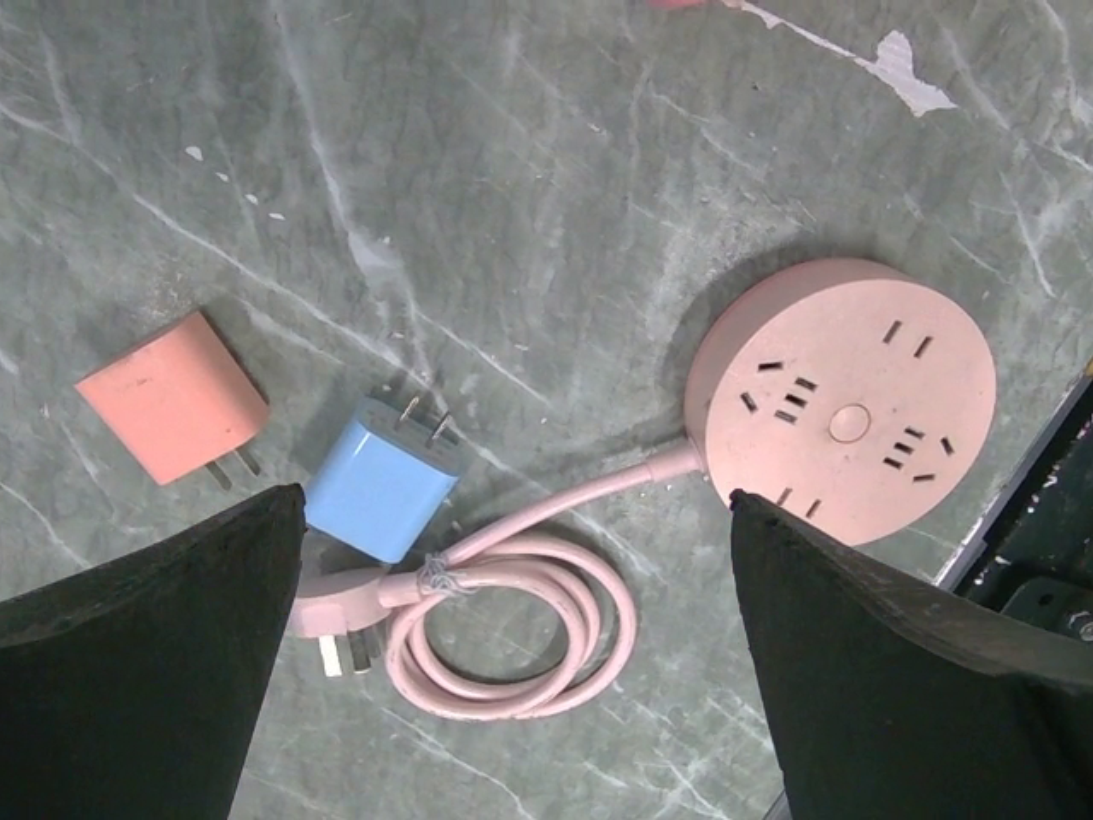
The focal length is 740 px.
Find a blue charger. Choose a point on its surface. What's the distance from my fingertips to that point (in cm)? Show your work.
Where the fingertips would meet: pixel (514, 501), depth ≈ 14.9 cm
Blue charger: pixel (393, 468), depth ≈ 24.7 cm
Forward = object depth − fingertip depth = 24.7 − 14.9 = 9.8 cm
Right of the fingertips ≈ -4.4 cm
Down from the fingertips ≈ 0.1 cm
Distance = √(forward² + right² + down²) = √(9.8² + (-4.4)² + 0.1²) = 10.7 cm
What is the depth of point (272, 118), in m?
0.225
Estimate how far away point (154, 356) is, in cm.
22.5
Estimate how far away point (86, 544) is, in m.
0.282
